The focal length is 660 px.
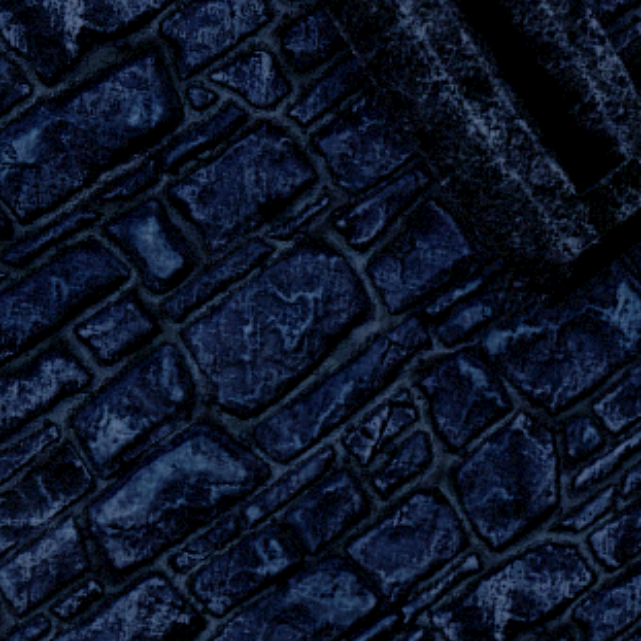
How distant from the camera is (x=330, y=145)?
3288 mm

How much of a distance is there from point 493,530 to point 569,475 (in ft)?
1.62

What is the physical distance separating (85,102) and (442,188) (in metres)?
1.75

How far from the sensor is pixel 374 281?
3335mm

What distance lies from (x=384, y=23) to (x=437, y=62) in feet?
1.00

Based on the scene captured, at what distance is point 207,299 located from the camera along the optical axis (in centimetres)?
314

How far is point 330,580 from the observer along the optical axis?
328cm

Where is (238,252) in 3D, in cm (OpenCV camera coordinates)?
(-42, -31, 318)

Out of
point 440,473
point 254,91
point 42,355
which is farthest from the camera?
point 440,473

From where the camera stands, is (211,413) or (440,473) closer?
(211,413)

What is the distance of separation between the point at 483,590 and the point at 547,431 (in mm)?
885

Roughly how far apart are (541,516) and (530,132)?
1.90 m

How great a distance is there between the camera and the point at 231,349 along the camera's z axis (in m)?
3.17

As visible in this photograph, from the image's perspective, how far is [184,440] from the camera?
10.2 ft

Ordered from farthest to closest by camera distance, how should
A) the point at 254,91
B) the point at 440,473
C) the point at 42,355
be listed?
the point at 440,473 > the point at 254,91 > the point at 42,355

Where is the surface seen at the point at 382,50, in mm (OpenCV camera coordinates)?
(255, -1235, 3247)

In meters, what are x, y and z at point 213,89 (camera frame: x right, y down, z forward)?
(-0.53, -1.07, 3.15)

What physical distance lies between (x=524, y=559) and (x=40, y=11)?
11.7 feet

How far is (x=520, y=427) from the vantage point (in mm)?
3513

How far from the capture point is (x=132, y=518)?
9.99ft

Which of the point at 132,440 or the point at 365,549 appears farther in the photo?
the point at 365,549

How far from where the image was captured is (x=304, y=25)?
3260 millimetres

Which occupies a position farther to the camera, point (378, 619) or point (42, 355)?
point (378, 619)
